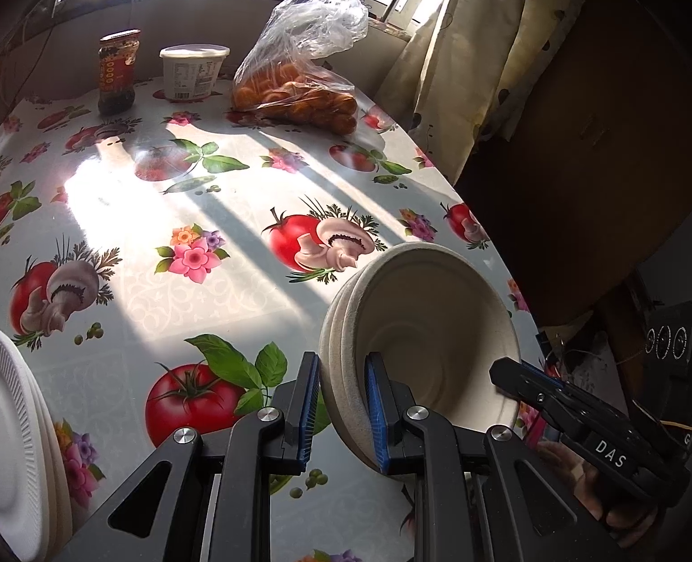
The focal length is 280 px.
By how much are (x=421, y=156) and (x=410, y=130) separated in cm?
18.3

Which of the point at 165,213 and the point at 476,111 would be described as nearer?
the point at 165,213

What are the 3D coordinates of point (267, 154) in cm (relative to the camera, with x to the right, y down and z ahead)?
(-9.3, -15.1, 29.6)

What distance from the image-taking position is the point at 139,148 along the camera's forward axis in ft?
0.746

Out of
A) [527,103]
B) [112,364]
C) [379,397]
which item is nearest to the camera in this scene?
[379,397]

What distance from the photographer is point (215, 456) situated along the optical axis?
0.198ft

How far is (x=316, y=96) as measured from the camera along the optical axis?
34.1cm

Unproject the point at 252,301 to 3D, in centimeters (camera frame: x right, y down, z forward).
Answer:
(-6.6, 1.4, 18.9)

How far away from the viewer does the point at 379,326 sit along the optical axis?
16.2 cm

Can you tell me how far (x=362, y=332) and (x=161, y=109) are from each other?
42.8 cm

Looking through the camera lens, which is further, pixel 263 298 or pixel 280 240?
pixel 280 240

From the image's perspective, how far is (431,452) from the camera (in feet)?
0.194

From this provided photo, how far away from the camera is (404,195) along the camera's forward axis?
353 millimetres

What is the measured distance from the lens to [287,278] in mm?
212

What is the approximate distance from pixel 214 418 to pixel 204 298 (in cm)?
8.1

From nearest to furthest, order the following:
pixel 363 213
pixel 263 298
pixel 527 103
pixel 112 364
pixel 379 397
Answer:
pixel 379 397, pixel 112 364, pixel 263 298, pixel 363 213, pixel 527 103

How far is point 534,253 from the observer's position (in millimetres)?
814

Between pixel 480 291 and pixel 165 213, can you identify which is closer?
pixel 480 291

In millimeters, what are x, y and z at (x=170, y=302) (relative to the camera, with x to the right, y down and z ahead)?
(-120, 14, 162)

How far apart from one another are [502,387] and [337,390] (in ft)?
0.361

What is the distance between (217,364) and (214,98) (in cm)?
43.2

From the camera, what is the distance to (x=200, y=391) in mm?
140

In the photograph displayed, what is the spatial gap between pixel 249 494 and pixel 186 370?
12.4cm
